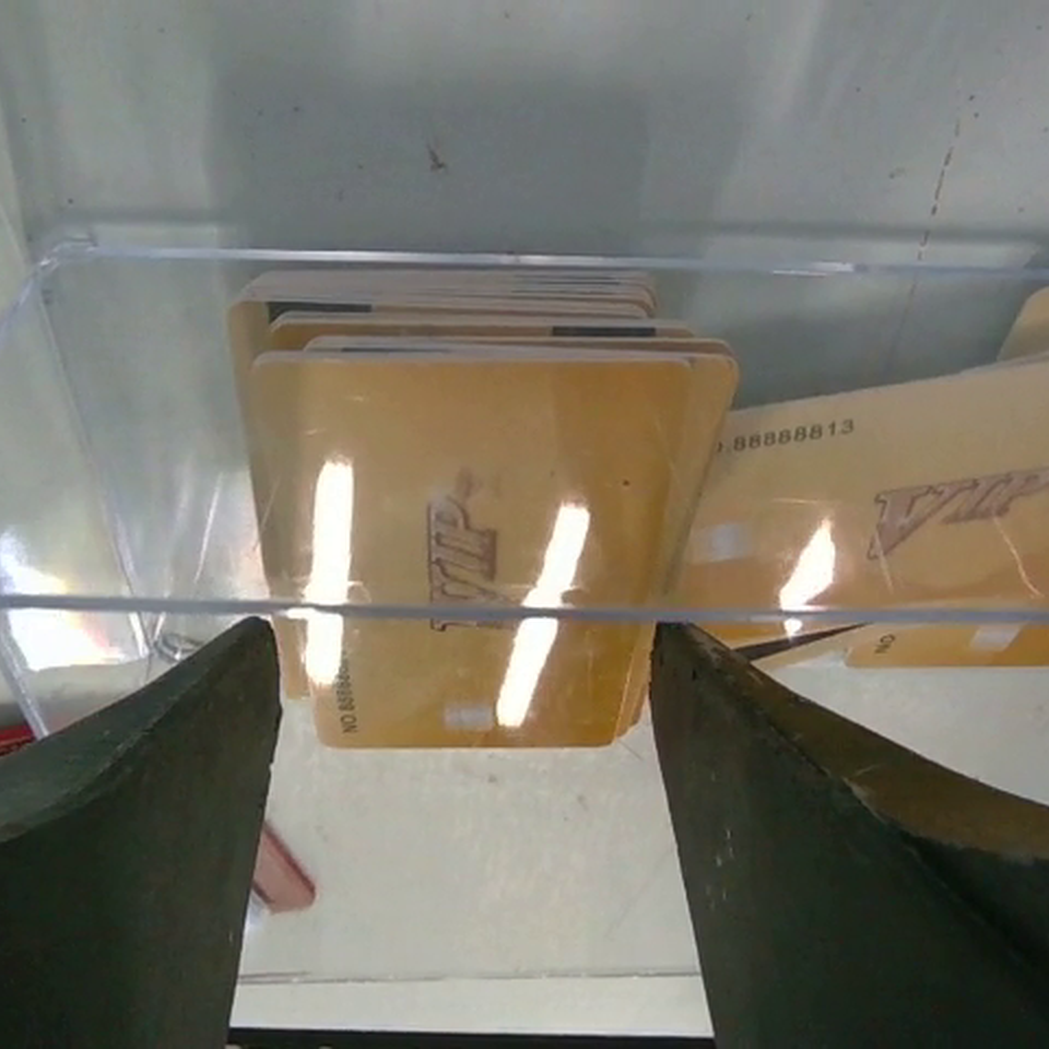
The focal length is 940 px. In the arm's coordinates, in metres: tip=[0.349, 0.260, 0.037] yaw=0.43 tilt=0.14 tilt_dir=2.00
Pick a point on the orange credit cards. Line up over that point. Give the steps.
Orange credit cards: pixel (473, 536)
Where the gripper would land: (463, 636)
Offset right in the image ≈ 0.001 m
Offset up in the image ≈ 0.025 m
Image right, in the arm's axes = (cos(yaw), sin(yaw)) = (cos(0.43), sin(0.43)) = (0.909, 0.417)
Image up, in the arm's axes = (-sin(yaw), cos(yaw)) = (-0.417, 0.909)
Move = offset right × image right + offset up × image up = 0.001 × (0.909, 0.417) + 0.025 × (-0.417, 0.909) = (-0.010, 0.023) m
New position = tip + move = (0.349, 0.260) + (-0.010, 0.023) = (0.339, 0.283) m
Length of the move = √((-0.010)² + 0.023²) = 0.025 m
Already lined up (within 0.02 m)? 0.025 ≥ 0.02, so no
